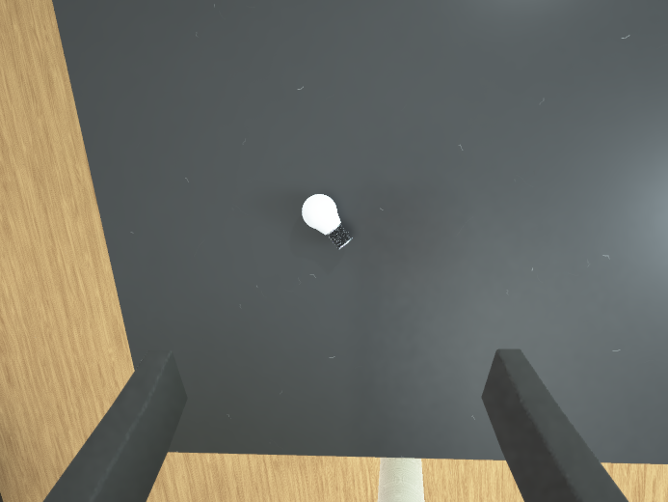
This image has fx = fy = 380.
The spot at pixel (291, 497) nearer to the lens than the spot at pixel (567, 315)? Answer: no
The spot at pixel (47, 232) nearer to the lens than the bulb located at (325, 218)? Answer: no
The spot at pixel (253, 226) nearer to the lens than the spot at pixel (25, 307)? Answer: yes
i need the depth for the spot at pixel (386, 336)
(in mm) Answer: 360 mm
